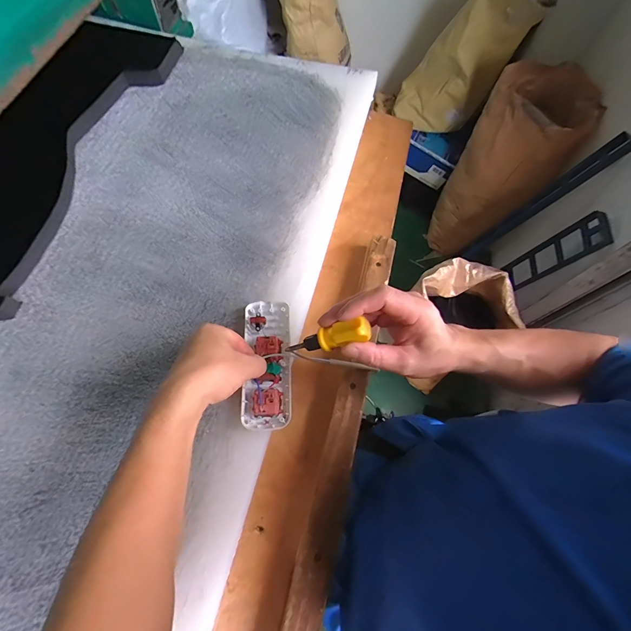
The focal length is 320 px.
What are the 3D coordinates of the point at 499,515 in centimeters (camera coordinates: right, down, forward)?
(11.9, 12.9, 21.0)

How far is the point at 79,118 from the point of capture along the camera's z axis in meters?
0.569

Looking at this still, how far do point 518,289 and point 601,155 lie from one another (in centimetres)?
49.2

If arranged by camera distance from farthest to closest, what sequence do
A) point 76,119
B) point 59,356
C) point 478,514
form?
point 76,119 → point 59,356 → point 478,514

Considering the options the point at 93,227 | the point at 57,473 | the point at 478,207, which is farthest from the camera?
the point at 478,207

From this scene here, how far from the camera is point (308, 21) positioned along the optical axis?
125.6 cm

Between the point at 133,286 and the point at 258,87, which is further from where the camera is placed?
the point at 258,87

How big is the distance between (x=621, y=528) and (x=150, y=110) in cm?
78.1

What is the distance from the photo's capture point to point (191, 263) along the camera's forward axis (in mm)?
475

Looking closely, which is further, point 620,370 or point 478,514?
point 620,370

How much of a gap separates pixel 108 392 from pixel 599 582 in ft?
1.529

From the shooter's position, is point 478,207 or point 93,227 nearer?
point 93,227

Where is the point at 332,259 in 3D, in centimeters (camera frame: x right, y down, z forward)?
(2.8, -9.3, 54.2)

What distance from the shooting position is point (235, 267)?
18.66 inches

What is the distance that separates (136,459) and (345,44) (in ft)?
5.692

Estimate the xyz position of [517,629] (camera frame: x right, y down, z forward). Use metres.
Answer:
(0.097, 0.150, 0.156)

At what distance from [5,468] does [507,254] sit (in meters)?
1.820

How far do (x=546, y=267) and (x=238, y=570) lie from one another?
129.1cm

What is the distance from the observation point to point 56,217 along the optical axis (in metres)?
0.496

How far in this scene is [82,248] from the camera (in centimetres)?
48.0

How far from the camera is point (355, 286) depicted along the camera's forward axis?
0.536 meters

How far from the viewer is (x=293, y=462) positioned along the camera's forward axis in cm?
42.6

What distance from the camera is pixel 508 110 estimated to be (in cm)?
115.8
